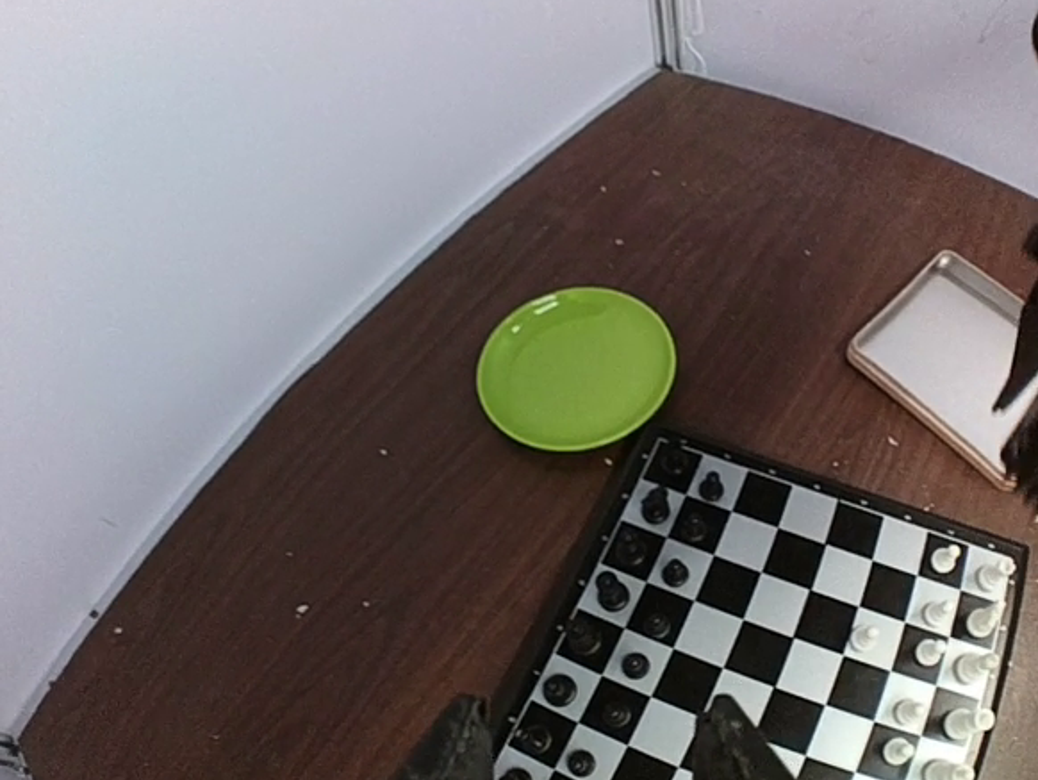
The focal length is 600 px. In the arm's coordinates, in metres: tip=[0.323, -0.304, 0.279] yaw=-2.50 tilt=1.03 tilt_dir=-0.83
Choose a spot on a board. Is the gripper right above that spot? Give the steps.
Board: at (762, 572)
Spot straight below the gripper: (663, 757)
Gap right in the picture ≈ 0.065 m
Gap up in the picture ≈ 0.107 m
Picture right, in the arm's axes = (cos(yaw), sin(yaw)) = (cos(-2.50), sin(-2.50)) = (-0.801, -0.598)
Picture up, in the arm's axes = (-sin(yaw), cos(yaw)) = (0.598, -0.801)
Move = gap right * picture right + gap up * picture up = 0.065 * (-0.801, -0.598) + 0.107 * (0.598, -0.801) = (0.012, -0.125) m
Goal = tip + move = (0.323, -0.304) + (0.012, -0.125) = (0.335, -0.429) m
Length of the move = sqrt(0.012^2 + (-0.125)^2) = 0.126 m
Lined up (within 0.02 m)? 0.126 >= 0.02, so no
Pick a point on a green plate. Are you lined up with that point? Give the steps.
Green plate: at (576, 368)
Spot straight below the gripper: (663, 757)
Gap right in the picture ≈ -0.053 m
Gap up in the picture ≈ 0.279 m
Picture right, in the arm's axes = (cos(yaw), sin(yaw)) = (cos(-2.50), sin(-2.50)) = (-0.801, -0.598)
Picture up, in the arm's axes = (-sin(yaw), cos(yaw)) = (0.598, -0.801)
Move = gap right * picture right + gap up * picture up = -0.053 * (-0.801, -0.598) + 0.279 * (0.598, -0.801) = (0.209, -0.192) m
Goal = tip + move = (0.323, -0.304) + (0.209, -0.192) = (0.532, -0.496) m
Length of the move = sqrt(0.209^2 + (-0.192)^2) = 0.284 m
Lined up (within 0.02 m)? 0.284 >= 0.02, so no
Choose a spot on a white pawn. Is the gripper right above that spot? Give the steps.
White pawn: at (972, 666)
Spot straight below the gripper: (663, 757)
Gap right in the picture ≈ 0.189 m
Gap up in the picture ≈ 0.030 m
Picture right, in the arm's axes = (cos(yaw), sin(yaw)) = (cos(-2.50), sin(-2.50)) = (-0.801, -0.598)
Picture up, in the arm's axes = (-sin(yaw), cos(yaw)) = (0.598, -0.801)
Move = gap right * picture right + gap up * picture up = 0.189 * (-0.801, -0.598) + 0.030 * (0.598, -0.801) = (-0.133, -0.137) m
Goal = tip + move = (0.323, -0.304) + (-0.133, -0.137) = (0.190, -0.441) m
Length of the move = sqrt((-0.133)^2 + (-0.137)^2) = 0.191 m
Lined up (within 0.02 m)? 0.191 >= 0.02, so no
